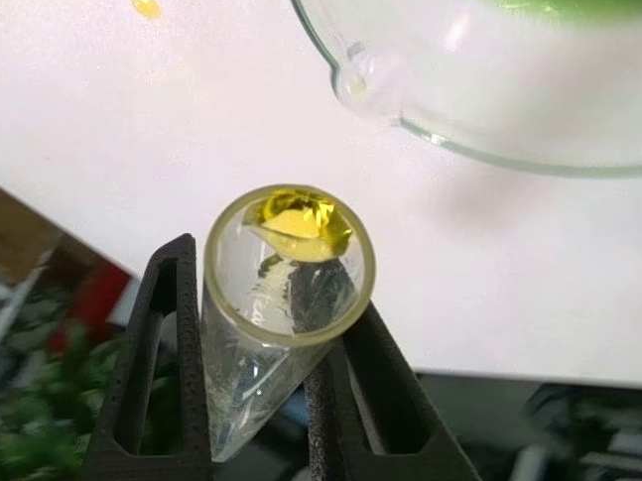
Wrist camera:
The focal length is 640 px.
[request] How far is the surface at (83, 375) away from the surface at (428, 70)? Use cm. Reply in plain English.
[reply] Straight-line distance, the surface at (83, 375) to the surface at (428, 70): 221.6 cm.
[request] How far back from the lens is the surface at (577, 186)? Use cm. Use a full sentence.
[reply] In this image, the depth of the surface at (577, 186) is roughly 20.9 cm.
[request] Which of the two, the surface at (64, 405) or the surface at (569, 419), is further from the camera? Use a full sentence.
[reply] Looking at the surface at (64, 405) and the surface at (569, 419), the one further back is the surface at (64, 405).
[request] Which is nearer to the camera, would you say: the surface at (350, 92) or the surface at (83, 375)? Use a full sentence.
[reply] Of the two, the surface at (350, 92) and the surface at (83, 375), the one nearest the camera is the surface at (350, 92).
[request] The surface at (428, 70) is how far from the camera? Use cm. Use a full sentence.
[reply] The camera sees the surface at (428, 70) at a depth of 16.1 cm.
